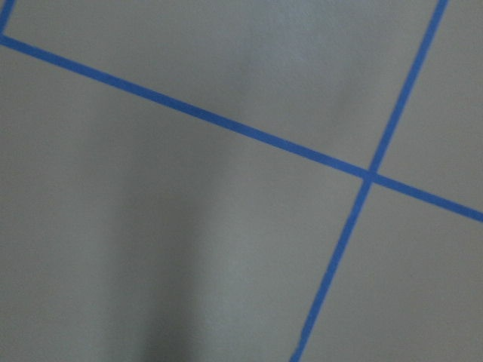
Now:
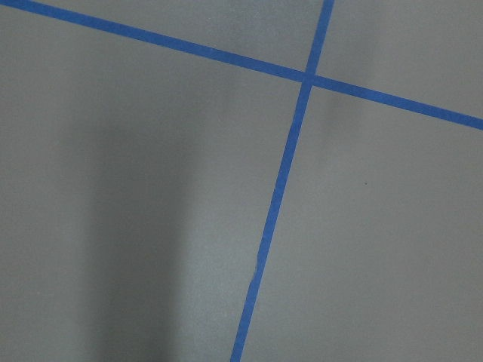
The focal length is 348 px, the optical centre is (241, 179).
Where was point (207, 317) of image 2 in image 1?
out of view
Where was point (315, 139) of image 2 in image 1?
[370, 231]
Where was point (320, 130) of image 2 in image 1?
[375, 223]
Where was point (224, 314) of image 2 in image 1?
out of view
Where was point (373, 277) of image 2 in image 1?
out of view
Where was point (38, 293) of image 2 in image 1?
out of view
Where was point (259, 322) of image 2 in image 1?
out of view
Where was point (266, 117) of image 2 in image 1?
[328, 207]
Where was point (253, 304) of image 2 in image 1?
out of view
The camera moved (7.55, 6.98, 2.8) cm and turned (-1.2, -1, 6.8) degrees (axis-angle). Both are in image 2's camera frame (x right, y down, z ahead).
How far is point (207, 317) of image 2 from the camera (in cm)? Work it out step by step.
In image 1: out of view, so can't triangulate
Depth by eye ≈ 34.9 cm
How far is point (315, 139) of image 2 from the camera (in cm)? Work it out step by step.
In image 1: (370, 231)
Lens distortion: small
Corrected for the turn = (370, 231) rotated by (1.2, 1, -6.8) degrees = (381, 208)
Disparity in y = 208 - 139 = 69 px
Pixels from centre = 208 - 179 = 29 px
Depth = (focal length · move down - pixels from centre · move ahead) / disparity = (348 · 6.98 - 29 · 2.8) / 69 = (2429.04 - 81.2) / 69 = 2347.84 / 69 = 34.0 cm
